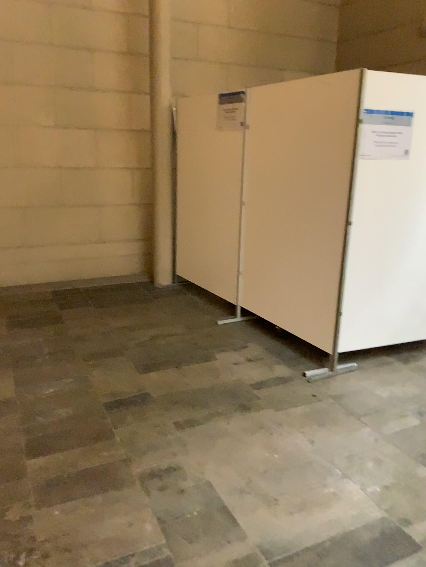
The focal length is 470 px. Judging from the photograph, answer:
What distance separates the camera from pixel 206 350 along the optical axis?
361cm

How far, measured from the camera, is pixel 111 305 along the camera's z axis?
449 cm

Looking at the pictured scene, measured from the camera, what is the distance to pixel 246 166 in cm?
381

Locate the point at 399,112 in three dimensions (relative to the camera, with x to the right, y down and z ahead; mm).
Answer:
(1159, -1057, 2945)

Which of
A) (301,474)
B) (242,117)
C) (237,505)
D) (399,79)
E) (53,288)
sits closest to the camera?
(237,505)

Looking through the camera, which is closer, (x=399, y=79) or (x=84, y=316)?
(x=399, y=79)

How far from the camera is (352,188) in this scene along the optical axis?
297 cm

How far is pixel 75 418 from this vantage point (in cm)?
263

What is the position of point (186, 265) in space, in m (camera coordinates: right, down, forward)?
(-0.29, -0.17, 4.92)

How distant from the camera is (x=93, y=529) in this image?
1.88 meters

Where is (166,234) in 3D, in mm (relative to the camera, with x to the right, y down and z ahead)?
(-495, -491, 4910)

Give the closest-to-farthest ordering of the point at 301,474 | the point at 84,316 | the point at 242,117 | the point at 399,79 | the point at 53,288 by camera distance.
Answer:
1. the point at 301,474
2. the point at 399,79
3. the point at 242,117
4. the point at 84,316
5. the point at 53,288

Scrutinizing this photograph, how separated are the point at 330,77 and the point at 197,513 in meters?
2.57

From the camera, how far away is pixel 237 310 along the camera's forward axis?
4.34 m

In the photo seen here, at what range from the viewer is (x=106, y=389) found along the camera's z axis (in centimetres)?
296

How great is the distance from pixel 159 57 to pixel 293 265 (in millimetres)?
2583

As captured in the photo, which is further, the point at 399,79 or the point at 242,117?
the point at 242,117

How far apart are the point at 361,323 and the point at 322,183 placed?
1.01 metres

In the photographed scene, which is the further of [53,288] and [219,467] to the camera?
[53,288]

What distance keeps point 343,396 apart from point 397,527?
1.06 meters

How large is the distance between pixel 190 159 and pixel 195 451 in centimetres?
301

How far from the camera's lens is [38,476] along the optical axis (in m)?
2.17

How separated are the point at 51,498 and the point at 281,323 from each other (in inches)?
83.8
